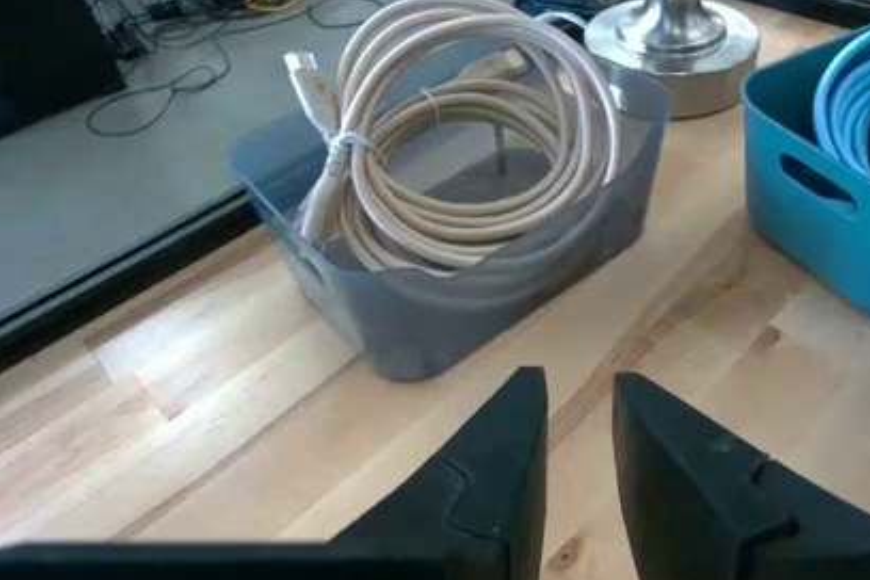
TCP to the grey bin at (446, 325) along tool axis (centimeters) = 19
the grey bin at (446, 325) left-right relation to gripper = left
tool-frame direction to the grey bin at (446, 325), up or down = down
